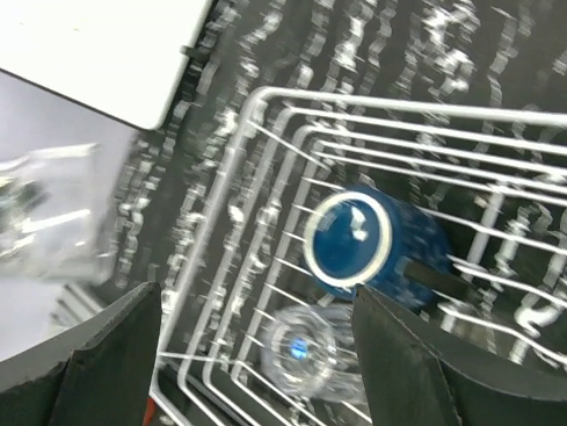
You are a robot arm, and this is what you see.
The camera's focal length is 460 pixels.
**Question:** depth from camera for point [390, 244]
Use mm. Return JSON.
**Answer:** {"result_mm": 311}

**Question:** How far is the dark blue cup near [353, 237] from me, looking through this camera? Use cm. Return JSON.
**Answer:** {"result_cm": 33.1}

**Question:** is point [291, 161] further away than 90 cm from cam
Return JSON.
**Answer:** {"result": false}

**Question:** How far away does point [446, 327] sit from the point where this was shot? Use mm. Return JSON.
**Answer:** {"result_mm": 377}

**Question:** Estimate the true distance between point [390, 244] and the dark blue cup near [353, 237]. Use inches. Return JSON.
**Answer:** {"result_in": 1.2}

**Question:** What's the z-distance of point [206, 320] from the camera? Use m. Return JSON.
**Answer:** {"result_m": 0.553}

